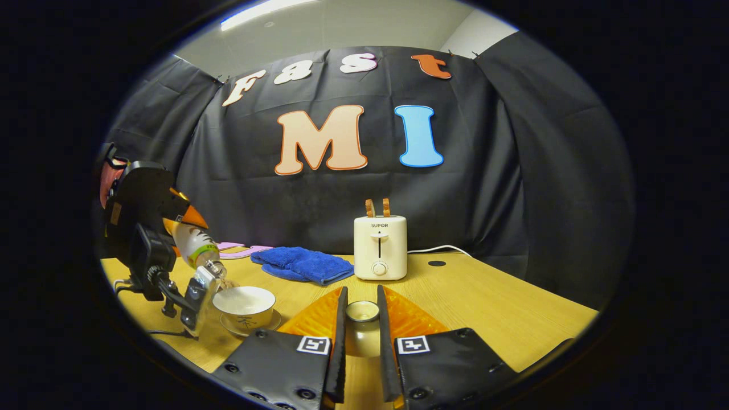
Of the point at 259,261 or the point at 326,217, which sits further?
the point at 326,217

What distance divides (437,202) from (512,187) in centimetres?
36.4

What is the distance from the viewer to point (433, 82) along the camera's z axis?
26.46 inches

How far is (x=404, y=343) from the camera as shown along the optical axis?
0.199ft

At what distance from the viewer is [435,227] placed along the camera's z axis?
27.63 inches

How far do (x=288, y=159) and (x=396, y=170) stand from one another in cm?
47.3

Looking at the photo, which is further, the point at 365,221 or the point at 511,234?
the point at 511,234

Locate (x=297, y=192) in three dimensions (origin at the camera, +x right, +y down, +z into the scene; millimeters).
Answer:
(-292, -85, 739)

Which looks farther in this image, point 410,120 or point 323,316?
point 410,120

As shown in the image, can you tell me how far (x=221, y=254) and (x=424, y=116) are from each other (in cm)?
111.1

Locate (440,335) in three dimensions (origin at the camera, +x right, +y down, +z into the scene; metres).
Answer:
(0.036, 0.068, 0.061)

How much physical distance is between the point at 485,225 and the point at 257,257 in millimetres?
910

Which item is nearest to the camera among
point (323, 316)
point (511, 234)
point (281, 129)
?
point (323, 316)

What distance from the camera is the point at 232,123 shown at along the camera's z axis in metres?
0.716

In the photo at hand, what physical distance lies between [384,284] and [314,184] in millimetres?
529

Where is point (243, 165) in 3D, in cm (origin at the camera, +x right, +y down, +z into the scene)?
(-60.6, -24.5, 73.1)

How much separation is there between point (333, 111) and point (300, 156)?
278 millimetres

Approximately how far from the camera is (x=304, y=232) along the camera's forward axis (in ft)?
2.487

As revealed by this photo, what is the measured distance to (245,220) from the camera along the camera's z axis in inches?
29.61

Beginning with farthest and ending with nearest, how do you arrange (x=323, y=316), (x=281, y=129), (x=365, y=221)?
1. (x=281, y=129)
2. (x=365, y=221)
3. (x=323, y=316)

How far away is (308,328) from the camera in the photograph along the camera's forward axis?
0.076 meters

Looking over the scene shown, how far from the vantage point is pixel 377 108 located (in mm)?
698

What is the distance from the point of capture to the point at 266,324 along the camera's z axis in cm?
17.6
